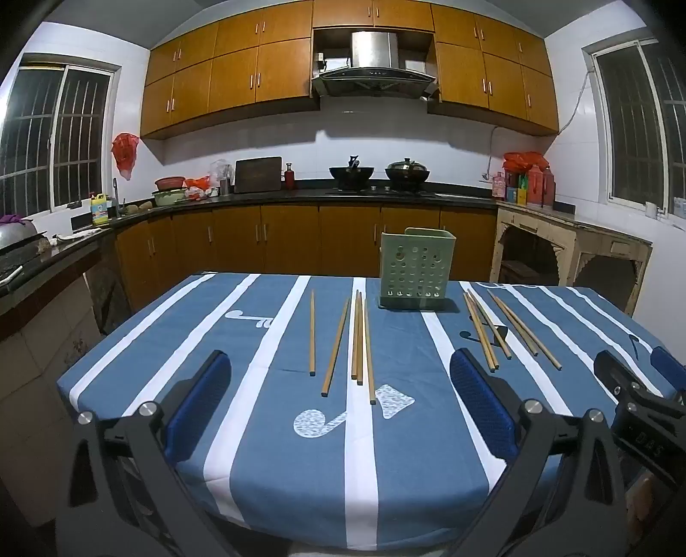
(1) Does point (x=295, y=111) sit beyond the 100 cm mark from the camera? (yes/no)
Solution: Yes.
